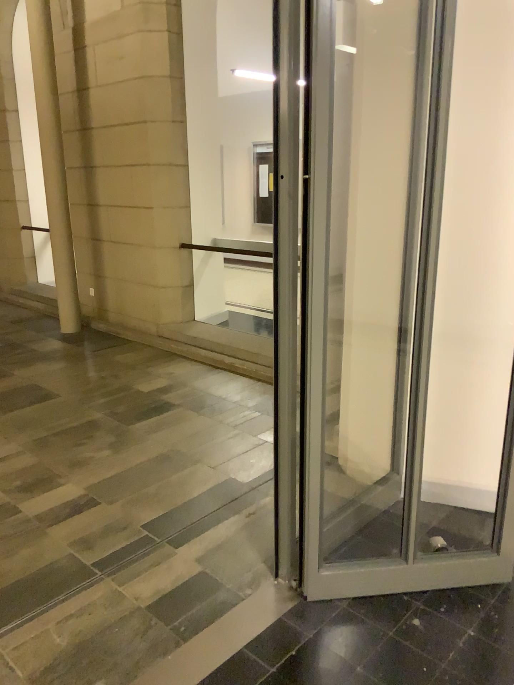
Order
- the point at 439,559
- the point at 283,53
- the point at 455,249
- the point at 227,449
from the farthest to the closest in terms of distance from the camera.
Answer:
1. the point at 227,449
2. the point at 439,559
3. the point at 455,249
4. the point at 283,53

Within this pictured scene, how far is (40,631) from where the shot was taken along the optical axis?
203 centimetres

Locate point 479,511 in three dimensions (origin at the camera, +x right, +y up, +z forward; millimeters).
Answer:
(1030, -813, 2621)

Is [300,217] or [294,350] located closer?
[300,217]

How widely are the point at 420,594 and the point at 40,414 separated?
2.78 m

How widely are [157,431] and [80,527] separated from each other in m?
1.06

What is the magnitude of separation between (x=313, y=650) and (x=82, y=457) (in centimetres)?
186

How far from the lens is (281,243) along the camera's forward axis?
74.6 inches

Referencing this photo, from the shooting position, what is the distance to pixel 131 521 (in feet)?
8.76

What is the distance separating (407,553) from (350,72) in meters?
2.11

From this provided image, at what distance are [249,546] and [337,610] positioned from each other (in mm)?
509

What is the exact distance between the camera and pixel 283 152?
1.79 meters

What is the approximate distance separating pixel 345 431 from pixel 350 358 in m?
0.27

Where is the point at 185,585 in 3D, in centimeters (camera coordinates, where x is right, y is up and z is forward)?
(-28, -99, 224)

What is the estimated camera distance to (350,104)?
2.67 m

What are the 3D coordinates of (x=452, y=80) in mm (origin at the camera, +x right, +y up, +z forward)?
(680, 882, 1967)

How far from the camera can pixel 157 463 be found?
10.6ft

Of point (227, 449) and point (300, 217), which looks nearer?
point (300, 217)

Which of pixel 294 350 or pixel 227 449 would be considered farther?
pixel 227 449

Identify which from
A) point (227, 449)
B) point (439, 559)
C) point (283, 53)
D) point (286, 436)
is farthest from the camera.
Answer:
point (227, 449)

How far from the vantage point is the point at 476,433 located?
2.32 m

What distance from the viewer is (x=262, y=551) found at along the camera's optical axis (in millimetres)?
2445

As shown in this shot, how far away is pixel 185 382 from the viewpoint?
448 centimetres
